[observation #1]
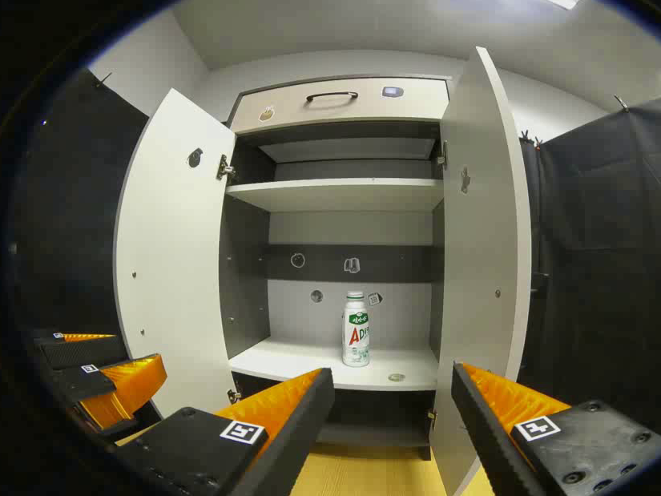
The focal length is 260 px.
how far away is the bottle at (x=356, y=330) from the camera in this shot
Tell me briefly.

About 55.4 cm.

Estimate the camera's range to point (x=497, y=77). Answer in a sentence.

Point (x=497, y=77) sits about 18.3 cm away.

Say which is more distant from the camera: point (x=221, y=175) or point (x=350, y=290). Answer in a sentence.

I'd go with point (x=350, y=290).

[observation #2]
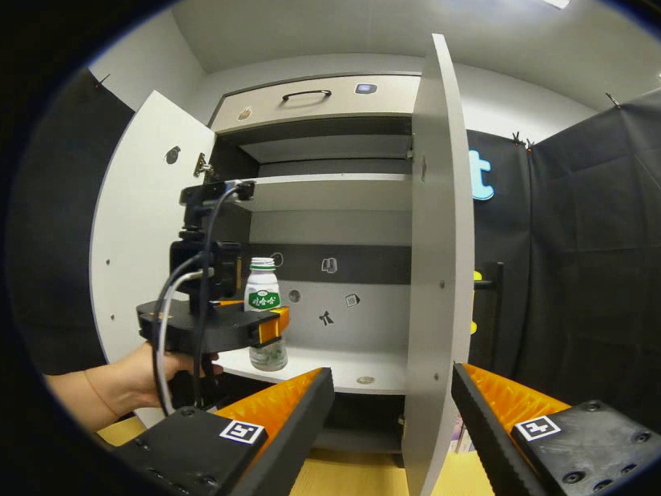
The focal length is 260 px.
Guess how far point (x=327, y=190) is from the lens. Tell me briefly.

Maybe 55.3 cm.

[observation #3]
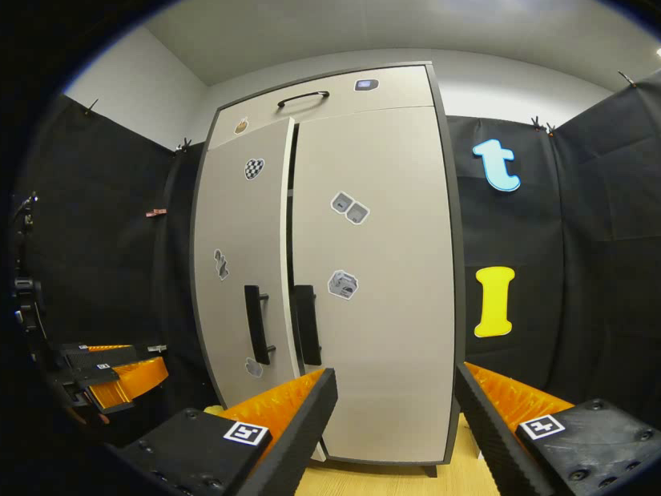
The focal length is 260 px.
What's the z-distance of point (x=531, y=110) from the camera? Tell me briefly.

About 86.6 cm from the camera.

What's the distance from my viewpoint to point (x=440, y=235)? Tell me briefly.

33.9 cm from the camera.

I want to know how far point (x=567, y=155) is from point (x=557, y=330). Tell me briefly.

roughly 86.6 cm

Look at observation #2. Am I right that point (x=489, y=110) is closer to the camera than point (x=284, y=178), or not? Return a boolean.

false

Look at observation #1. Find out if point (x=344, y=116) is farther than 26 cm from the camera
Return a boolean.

true

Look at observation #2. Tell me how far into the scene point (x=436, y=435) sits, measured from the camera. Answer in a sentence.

The depth is 16.2 cm.

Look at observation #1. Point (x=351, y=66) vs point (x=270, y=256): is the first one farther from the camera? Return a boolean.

true

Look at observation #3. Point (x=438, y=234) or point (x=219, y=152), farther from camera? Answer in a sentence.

Point (x=219, y=152) sits farther back.

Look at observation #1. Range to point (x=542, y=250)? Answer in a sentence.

The camera is 84.5 cm from point (x=542, y=250).

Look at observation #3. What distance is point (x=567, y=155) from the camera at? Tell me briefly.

67.6 cm or so.

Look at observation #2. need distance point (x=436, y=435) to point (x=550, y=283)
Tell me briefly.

Straight line: 96.4 cm.

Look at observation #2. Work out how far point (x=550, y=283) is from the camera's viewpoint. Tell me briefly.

Looks like 73.2 cm.

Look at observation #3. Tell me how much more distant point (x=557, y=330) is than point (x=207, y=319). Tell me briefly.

23.5 cm, approximately.

